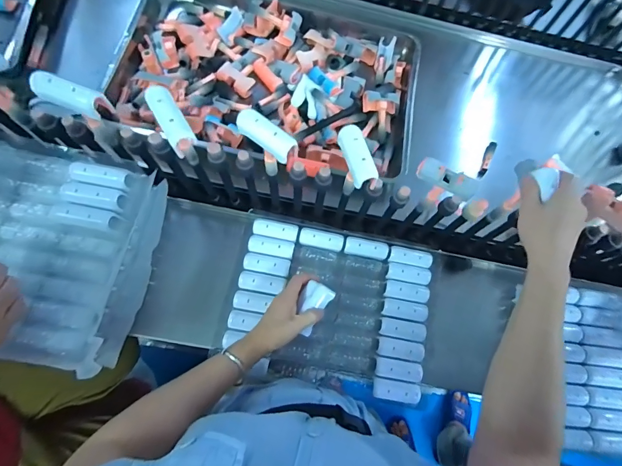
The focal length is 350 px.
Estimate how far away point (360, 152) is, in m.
0.42
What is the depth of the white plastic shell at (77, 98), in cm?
41.2
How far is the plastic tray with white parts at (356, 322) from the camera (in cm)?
58.7
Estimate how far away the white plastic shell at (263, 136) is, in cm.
42.1
